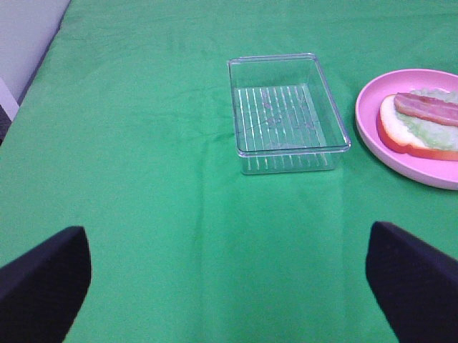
Q: Should the end effector go left or right so it's aligned with the plate at pixel (434, 173)?
A: Right
Q: fingertips to the plate at pixel (434, 173), forward component along the gripper's axis only?
A: 29.7 cm
